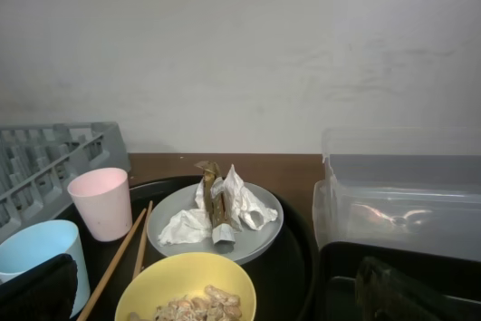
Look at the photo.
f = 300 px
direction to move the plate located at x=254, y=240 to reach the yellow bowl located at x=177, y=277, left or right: left
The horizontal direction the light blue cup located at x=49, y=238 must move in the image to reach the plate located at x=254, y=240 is right.
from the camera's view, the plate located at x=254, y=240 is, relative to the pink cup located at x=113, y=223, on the right.
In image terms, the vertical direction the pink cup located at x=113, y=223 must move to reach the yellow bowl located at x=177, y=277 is down.
